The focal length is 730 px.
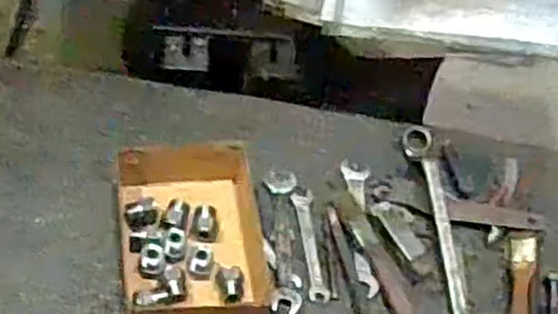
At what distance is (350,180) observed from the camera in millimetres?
708

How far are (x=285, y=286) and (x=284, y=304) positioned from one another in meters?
0.016

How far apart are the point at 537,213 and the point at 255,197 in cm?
26.5

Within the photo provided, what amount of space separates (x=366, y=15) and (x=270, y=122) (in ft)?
0.483

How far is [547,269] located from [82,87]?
47.4cm

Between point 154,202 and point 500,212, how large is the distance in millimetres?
324

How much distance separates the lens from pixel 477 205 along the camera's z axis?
0.723 metres

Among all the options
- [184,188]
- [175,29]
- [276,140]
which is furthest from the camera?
[175,29]

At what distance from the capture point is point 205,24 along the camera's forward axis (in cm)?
81.8

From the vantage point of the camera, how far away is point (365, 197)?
2.288 ft

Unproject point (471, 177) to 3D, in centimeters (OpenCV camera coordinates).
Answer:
(18.2, 2.3, 73.6)

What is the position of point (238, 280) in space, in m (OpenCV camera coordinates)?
(-0.034, 0.103, 0.606)

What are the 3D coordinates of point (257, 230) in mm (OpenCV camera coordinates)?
(-20, 66, 653)

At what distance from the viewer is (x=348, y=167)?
0.721 meters

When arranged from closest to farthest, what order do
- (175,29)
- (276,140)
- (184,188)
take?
(184,188), (276,140), (175,29)

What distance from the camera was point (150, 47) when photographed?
80.8 centimetres

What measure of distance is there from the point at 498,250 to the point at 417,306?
0.103 metres

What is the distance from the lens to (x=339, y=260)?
0.653m

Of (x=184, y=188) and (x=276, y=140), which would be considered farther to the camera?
(x=276, y=140)

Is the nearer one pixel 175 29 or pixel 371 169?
pixel 371 169

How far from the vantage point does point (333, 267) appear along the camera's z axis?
2.126 ft

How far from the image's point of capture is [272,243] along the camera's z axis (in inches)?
25.58
